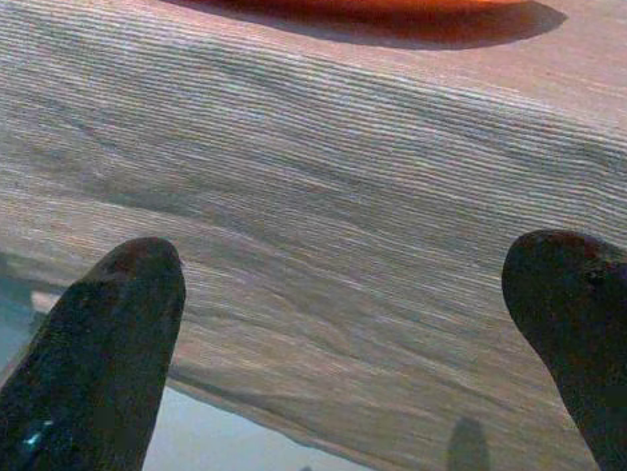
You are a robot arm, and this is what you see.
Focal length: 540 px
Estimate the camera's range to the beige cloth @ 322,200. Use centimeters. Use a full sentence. Along the camera's viewing axis, the beige cloth @ 322,200 is 16.9 centimeters out.
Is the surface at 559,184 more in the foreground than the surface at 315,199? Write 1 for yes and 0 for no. 1
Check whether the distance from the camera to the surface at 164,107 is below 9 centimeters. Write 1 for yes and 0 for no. 0
